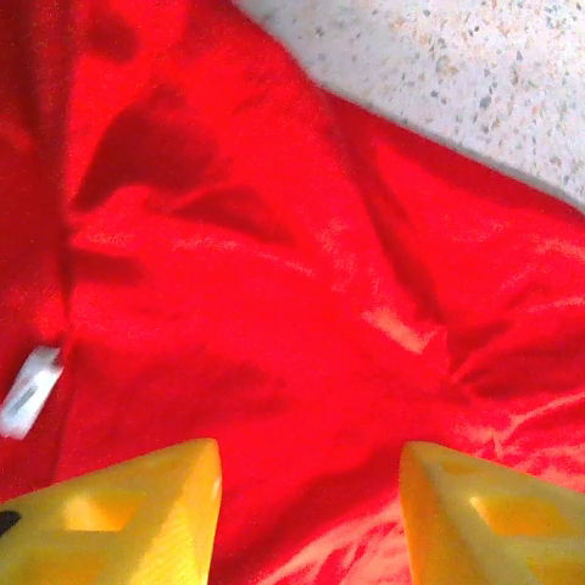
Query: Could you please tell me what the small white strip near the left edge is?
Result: A fabric tag or label
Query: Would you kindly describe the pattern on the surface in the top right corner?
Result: It is pale with scattered grey and brownish speckles.
Query: you're the gripper. is the red cloth at 315,305 less than 20cm from your fingertips? Reply YES or NO.
Result: YES
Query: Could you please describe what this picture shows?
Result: A wrinkled red cloth with a small white tag lies on a pale speckled surface, with two yellow gripper fingers in the foreground.
